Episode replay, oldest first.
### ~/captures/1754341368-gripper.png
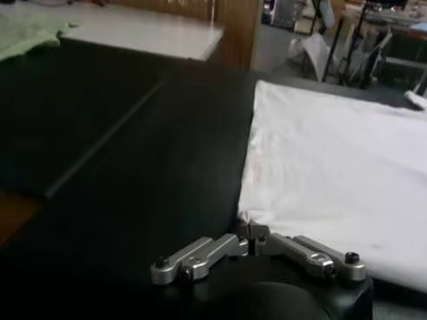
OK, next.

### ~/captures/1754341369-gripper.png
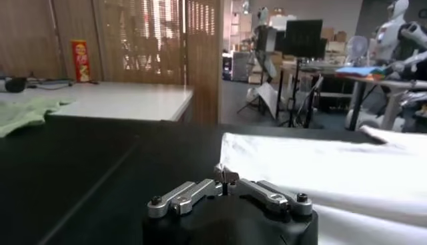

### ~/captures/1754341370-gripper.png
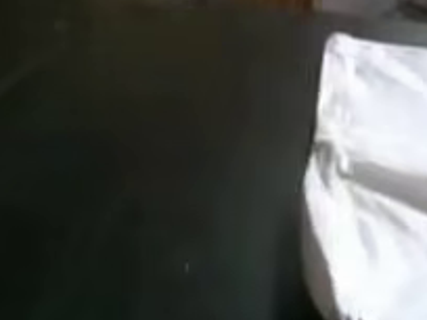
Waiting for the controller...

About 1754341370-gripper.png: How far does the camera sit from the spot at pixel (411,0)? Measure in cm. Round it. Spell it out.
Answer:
Three hundred seventy-three centimetres.
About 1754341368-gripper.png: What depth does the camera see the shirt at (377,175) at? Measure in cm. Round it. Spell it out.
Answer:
Thirty-six centimetres.
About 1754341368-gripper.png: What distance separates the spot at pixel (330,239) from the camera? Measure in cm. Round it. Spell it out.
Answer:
Twenty-seven centimetres.
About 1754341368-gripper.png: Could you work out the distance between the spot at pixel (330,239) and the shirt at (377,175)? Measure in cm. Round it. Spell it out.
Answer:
Fifteen centimetres.
